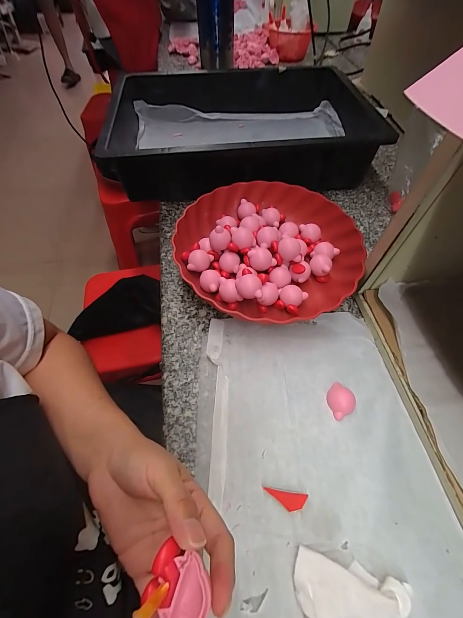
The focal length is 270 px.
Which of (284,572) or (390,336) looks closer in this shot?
(284,572)

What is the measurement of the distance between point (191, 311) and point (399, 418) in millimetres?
260

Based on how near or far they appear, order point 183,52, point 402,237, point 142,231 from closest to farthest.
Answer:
1. point 402,237
2. point 183,52
3. point 142,231

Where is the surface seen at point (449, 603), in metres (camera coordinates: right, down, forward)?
(0.165, 0.222, 0.204)

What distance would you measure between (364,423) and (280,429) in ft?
0.288

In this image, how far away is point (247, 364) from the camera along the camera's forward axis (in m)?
0.306

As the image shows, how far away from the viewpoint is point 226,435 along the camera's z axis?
265 millimetres

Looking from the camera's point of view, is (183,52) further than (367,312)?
Yes

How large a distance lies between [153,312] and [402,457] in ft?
1.602

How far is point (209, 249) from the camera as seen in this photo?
0.372 m

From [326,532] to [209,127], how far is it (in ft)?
2.460

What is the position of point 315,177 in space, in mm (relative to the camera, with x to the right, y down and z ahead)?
(144, -224, 459)

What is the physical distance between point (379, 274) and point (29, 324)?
1.248 feet

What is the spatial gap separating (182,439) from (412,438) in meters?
0.230

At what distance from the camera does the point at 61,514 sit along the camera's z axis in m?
0.185

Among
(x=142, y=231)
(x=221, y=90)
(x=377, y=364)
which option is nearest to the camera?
(x=377, y=364)

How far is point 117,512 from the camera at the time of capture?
187 millimetres

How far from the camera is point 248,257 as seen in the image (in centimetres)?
34.5

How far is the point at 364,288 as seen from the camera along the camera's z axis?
1.099ft

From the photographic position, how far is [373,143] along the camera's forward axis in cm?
41.0

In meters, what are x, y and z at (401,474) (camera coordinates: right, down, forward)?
(0.158, 0.154, 0.251)

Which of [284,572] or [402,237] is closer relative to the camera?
[284,572]

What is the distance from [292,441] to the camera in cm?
26.5
